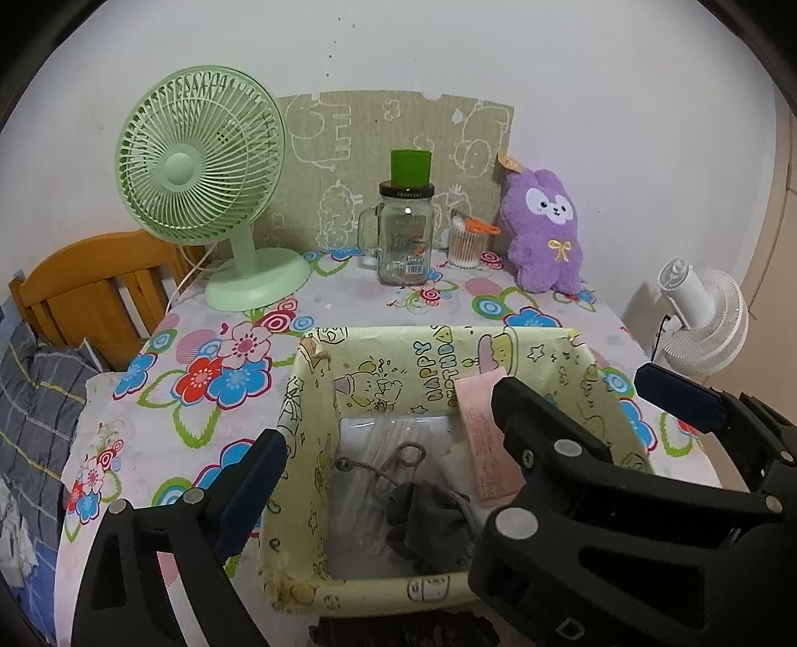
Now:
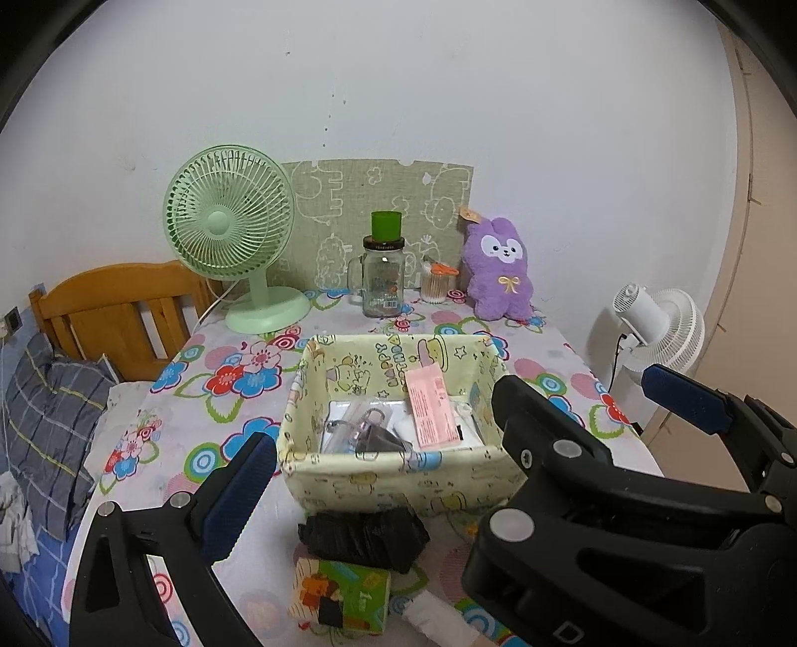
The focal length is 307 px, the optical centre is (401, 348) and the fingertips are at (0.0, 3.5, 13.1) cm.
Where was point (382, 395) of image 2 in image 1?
[417, 411]
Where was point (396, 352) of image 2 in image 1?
[444, 353]
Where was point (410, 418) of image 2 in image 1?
[461, 450]
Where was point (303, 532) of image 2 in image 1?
[316, 635]
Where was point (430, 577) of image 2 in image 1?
out of view
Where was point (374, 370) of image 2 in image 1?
[408, 379]
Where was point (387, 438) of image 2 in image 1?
[439, 503]
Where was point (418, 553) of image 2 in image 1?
out of view
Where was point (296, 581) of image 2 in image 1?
out of view
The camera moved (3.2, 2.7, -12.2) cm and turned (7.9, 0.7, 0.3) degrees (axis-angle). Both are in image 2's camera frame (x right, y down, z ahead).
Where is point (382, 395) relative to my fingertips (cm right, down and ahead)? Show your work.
Same point in image 1: (417, 411)
Lens distortion: small
With the camera's turn undone = (417, 411) rotated by (-7.9, -0.7, -0.3) degrees = (414, 457)
Parallax in y = 457 − 395 = 62 px
Pixels from centre = 457 − 348 = 109 px
Depth = (focal length × move down − pixels from centre × move ahead) / parallax = (307 × 2.7 − 109 × (-12.2)) / 62 = (828.9 − (-1329.8)) / 62 = 2158.7 / 62 = 34.8 cm
Right of the camera = (x − centre x) × depth / focal length = (382 − 401) × 34.8 / 307 = -2.2 cm
Down from the camera = (y − centre y) × depth / focal length = (395 − 348) × 34.8 / 307 = 5.3 cm
Offset = (right, down, depth) − fingertips = (-2.2, 5.3, 34.8) − (0.0, 3.5, 13.1) = (-2.2, 1.8, 21.7) cm
Between the fingers? no
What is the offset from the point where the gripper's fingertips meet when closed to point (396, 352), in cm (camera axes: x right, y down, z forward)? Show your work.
Same point in image 1: (444, 353)
Lens distortion: small
With the camera's turn undone = (444, 353) rotated by (-7.9, -0.7, -0.3) degrees = (441, 395)
Parallax in x = 441 − 396 = 45 px
Pixels from centre = 441 − 401 = 40 px
Depth = (focal length × move right − pixels from centre × move ahead) / parallax = (307 × 3.2 − 40 × (-12.2)) / 45 = (982.4 − (-488)) / 45 = 1470.4 / 45 = 32.7 cm
Right of the camera = (x − centre x) × depth / focal length = (396 − 401) × 32.7 / 307 = -0.5 cm
Down from the camera = (y − centre y) × depth / focal length = (352 − 348) × 32.7 / 307 = 0.4 cm
Offset = (right, down, depth) − fingertips = (-0.5, 0.4, 32.7) − (0.0, 3.5, 13.1) = (-0.5, -3.1, 19.6) cm
Between the fingers? no
